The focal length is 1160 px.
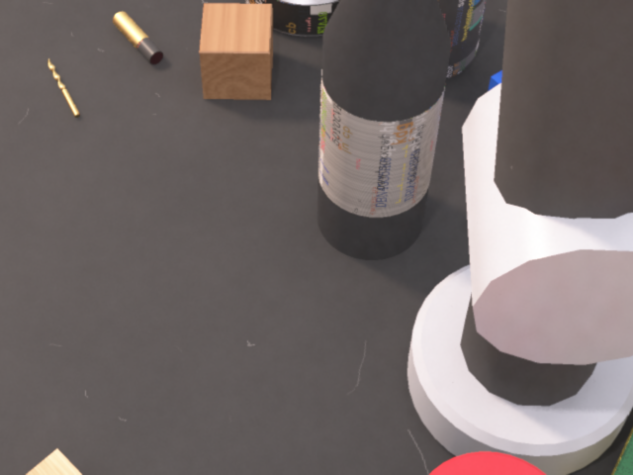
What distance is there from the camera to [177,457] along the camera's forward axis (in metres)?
0.567

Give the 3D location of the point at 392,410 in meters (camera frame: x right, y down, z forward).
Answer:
(0.038, 0.087, 0.584)

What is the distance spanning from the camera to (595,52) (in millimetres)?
359

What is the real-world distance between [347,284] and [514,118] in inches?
9.26

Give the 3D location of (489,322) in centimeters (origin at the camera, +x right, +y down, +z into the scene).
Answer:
(6.9, 3.4, 46.2)

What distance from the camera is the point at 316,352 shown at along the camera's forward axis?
23.73 inches

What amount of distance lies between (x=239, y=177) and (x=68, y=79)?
0.133m

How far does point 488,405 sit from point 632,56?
232mm

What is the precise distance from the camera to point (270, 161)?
676 mm

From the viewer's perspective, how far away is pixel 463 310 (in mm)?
578

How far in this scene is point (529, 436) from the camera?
0.539 meters

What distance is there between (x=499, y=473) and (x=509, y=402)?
0.290 ft

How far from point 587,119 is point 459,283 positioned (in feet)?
0.701

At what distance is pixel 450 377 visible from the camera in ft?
1.825

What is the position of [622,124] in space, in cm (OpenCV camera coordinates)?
(10.1, -3.7, 38.5)

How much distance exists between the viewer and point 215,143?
0.683 m

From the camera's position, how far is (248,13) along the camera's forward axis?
0.689 metres
